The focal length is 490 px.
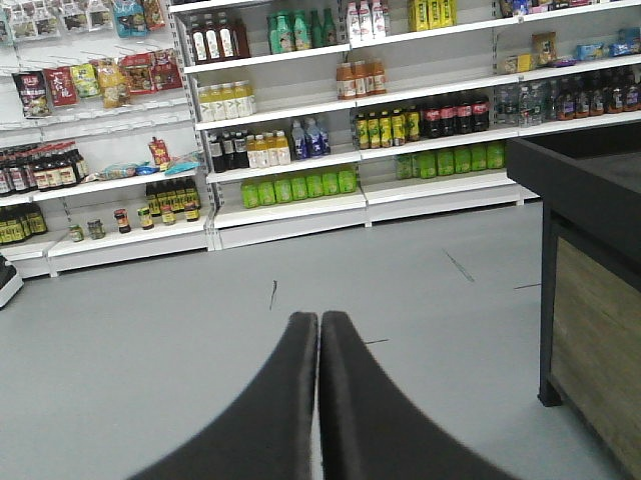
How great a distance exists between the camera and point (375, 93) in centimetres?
286.9

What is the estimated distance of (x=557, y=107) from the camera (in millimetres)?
2869

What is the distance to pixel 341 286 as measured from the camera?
223.1cm

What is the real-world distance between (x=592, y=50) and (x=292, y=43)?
1731 millimetres

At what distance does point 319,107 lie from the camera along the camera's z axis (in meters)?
2.76

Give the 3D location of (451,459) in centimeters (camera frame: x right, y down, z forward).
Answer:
(1.7, 2.9, 6.2)

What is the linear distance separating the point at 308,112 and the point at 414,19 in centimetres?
75.4

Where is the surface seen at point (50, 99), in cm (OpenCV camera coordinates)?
(-154.8, -72.8, 290.3)

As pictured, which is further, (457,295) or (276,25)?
(276,25)

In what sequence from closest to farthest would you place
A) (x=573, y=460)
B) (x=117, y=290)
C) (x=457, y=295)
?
(x=573, y=460) < (x=457, y=295) < (x=117, y=290)

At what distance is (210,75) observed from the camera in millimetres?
2904

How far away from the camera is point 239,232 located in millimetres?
2861

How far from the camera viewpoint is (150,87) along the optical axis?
2.90 meters

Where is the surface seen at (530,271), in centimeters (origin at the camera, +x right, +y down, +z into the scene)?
(90.2, 20.0, 212.0)

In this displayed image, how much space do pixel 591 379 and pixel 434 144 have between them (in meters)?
1.90

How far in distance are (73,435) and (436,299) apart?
135.5cm

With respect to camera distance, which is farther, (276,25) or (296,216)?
(296,216)

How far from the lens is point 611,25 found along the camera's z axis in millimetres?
2964

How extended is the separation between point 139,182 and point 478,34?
212.9 cm

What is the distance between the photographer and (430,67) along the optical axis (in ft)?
9.77

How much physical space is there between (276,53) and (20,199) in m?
1.62

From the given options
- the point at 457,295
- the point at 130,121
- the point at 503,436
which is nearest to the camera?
the point at 503,436

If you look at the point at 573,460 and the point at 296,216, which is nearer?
the point at 573,460
